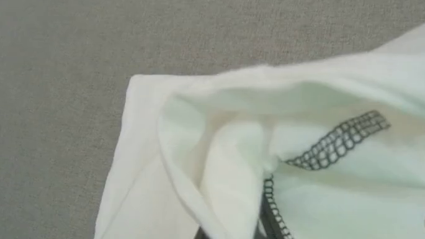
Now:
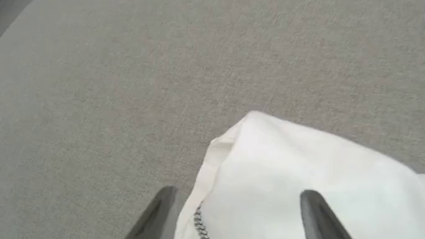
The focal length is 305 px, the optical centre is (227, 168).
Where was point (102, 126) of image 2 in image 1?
[48, 88]
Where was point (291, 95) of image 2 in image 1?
[204, 31]
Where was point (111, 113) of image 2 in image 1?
[55, 76]
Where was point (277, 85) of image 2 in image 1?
[193, 25]
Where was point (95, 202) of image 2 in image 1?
[47, 152]
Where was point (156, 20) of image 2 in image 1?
out of view
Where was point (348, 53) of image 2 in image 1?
out of view
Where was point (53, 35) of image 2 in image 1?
out of view
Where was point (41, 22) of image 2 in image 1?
out of view
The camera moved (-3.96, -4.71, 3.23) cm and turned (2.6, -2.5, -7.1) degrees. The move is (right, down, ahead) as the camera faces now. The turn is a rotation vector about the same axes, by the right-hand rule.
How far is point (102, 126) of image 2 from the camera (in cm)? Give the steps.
In image 1: (48, 88)
Lens distortion: small
Corrected for the turn = (48, 88) rotated by (-2.6, 2.5, 7.1) degrees = (77, 84)
Disparity in y = 84 - 126 = -42 px
Pixels from centre = 84 - 168 = -84 px
Depth = (focal length * move down - pixels from centre * move ahead) / disparity = (305 * (-4.71) - (-84) * 3.23) / (-42) = (-1436.55 - (-271.32)) / (-42) = -1165.23 / (-42) = 27.7 cm
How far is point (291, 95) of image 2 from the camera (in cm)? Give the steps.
In image 1: (204, 31)
Lens distortion: small
Corrected for the turn = (204, 31) rotated by (-2.6, 2.5, 7.1) degrees = (234, 46)
Disparity in x = 234 - 291 = -57 px
Pixels from centre = 234 - 227 = 7 px
Depth = (focal length * move right - pixels from centre * move ahead) / disparity = (305 * (-3.96) - 7 * 3.23) / (-57) = (-1207.8 - 22.61) / (-57) = -1230.41 / (-57) = 21.6 cm
